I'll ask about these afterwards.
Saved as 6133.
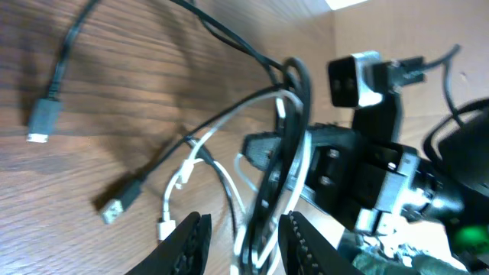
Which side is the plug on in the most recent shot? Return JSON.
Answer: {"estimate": "left"}
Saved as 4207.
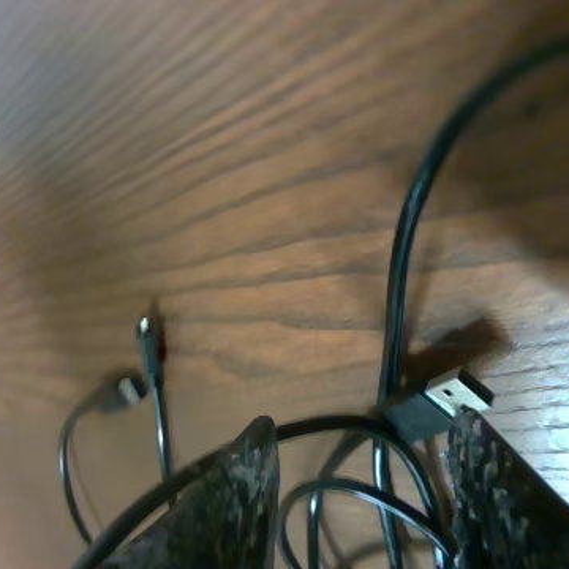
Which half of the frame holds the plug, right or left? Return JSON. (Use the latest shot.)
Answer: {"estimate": "right"}
